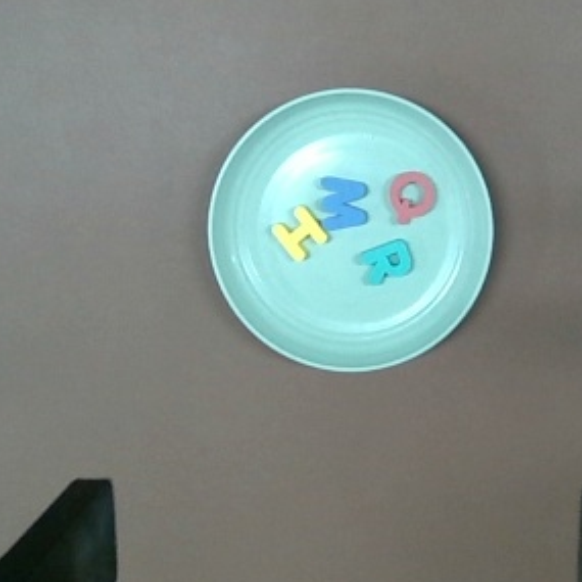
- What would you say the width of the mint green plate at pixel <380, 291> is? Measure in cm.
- 19.9 cm
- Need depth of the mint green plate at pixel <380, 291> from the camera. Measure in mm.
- 576 mm
